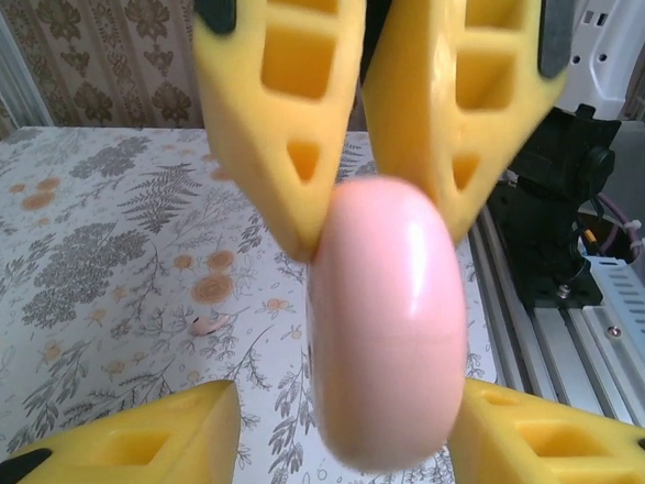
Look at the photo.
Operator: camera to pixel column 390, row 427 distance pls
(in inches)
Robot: 2.4
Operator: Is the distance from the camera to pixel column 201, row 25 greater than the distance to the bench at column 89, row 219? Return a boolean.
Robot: False
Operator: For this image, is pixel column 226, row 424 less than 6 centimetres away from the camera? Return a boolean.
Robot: False
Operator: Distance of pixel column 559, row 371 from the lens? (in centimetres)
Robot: 33.1
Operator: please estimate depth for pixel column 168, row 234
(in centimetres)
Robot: 48.7
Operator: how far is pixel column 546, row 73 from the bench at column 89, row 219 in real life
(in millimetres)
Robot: 548
